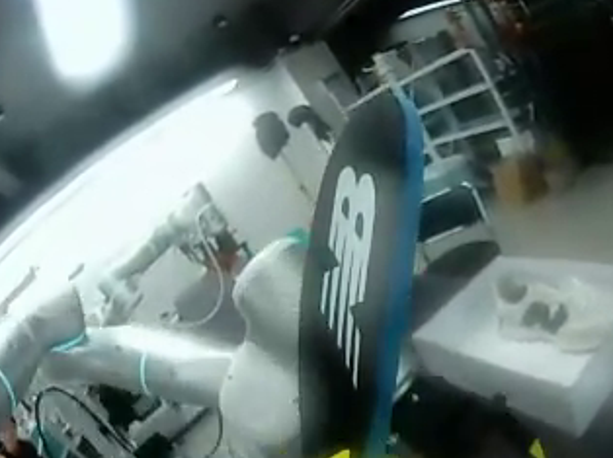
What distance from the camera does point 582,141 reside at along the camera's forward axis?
10.450ft

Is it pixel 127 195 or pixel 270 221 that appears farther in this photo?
pixel 270 221

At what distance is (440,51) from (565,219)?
2.467 meters

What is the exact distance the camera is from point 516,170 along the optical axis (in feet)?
9.768

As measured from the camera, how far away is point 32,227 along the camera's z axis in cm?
382.4

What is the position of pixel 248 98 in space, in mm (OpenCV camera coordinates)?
(-719, -1583, 4787)

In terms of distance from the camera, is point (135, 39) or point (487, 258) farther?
point (135, 39)

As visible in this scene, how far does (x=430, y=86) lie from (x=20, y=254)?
15.444 feet

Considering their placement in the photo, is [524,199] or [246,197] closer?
[524,199]

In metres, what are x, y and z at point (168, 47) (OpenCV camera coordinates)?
(-1.627, -2.131, 4.282)

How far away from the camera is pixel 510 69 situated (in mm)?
2877

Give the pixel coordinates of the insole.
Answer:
[360, 269]

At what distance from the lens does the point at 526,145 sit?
3.051 meters

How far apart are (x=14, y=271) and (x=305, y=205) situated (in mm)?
3475

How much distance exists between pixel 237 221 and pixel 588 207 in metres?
3.470

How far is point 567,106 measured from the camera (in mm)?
3209

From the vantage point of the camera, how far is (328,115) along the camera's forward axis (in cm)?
504.3

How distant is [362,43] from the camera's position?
5025mm
